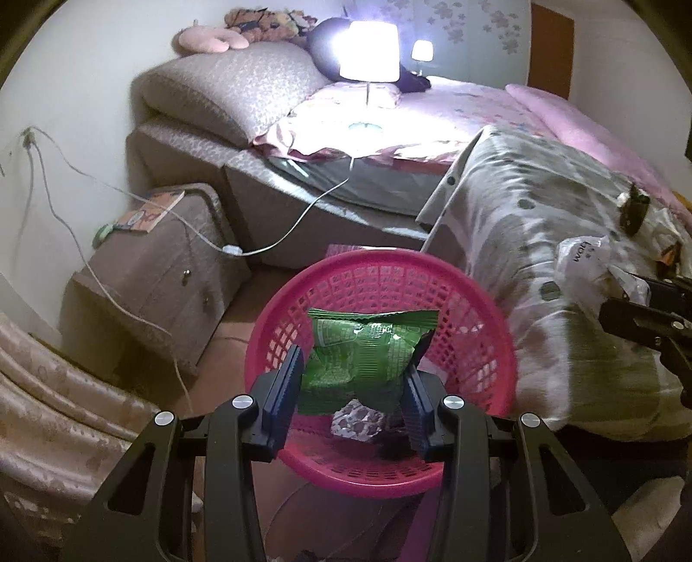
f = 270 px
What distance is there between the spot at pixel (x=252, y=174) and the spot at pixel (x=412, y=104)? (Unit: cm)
75.3
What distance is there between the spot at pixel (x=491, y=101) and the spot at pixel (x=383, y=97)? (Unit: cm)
74.9
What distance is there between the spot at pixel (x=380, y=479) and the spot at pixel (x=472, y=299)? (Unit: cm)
16.2
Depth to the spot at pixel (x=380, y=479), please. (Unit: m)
0.143
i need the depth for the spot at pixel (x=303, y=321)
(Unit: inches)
9.8
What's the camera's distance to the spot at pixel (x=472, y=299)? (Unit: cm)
21.5
